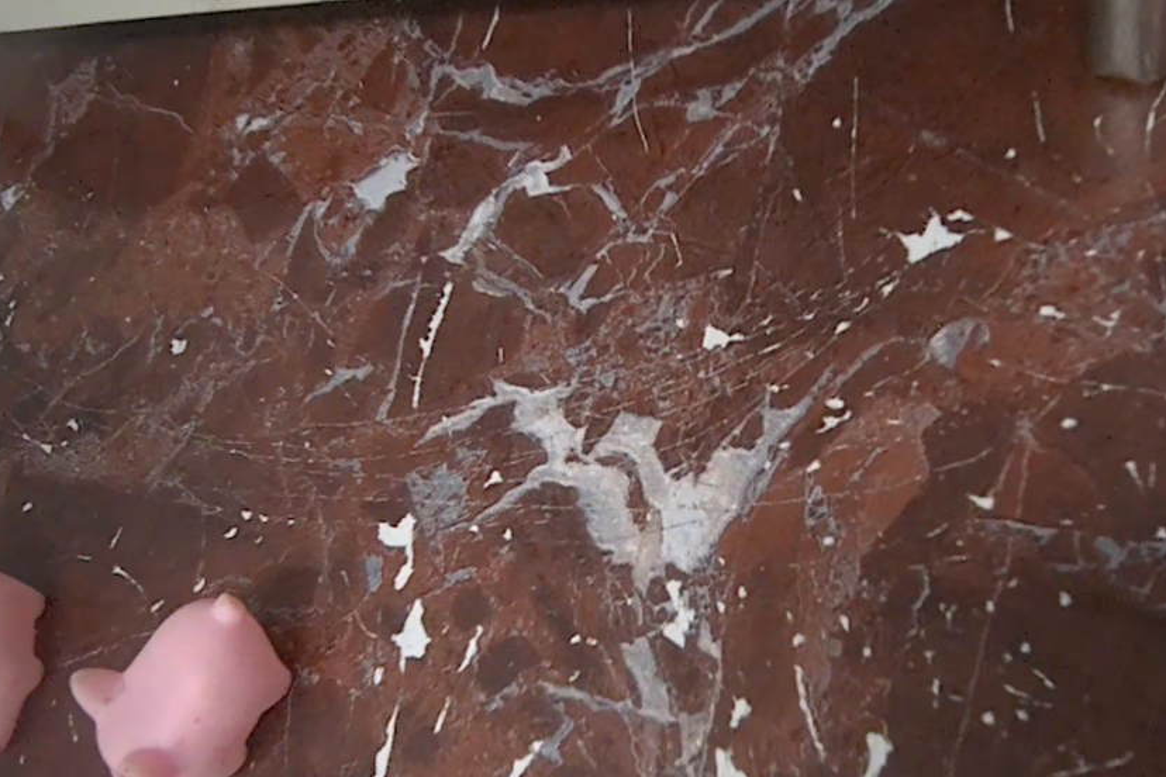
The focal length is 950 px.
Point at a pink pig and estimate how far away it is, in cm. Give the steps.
Pixel: (182, 707)
Edge pixels: (148, 639), (232, 773)
Size in the image = √((232 - 148)² + (773 - 639)²) = 158 px
Actual size ≈ 3.4 cm
Depth = focal length × actual size / size in the image = 950 × 3.4 / 158 = 20.4 cm
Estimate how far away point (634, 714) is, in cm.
19.4
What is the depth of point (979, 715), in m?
0.169
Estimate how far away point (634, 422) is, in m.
0.215
